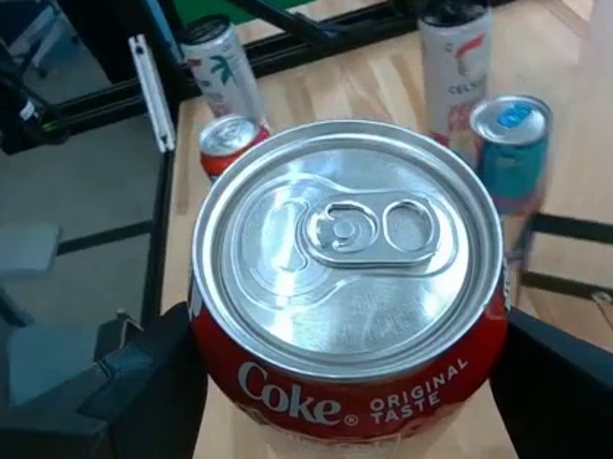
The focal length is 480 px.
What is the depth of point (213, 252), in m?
0.086
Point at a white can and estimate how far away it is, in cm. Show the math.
Location: (455, 22)
Edge pixels: (424, 72), (487, 72)
Size in the image = 487 − 424 = 63 px
Physical size ≈ 5.1 cm
Distance = focal length × physical size ÷ size in the image = 480 × 5.1 ÷ 63 = 38.9 cm
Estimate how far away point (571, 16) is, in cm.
59.3
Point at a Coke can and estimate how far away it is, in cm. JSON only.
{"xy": [351, 301], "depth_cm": 8.1}
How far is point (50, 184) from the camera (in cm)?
223.5
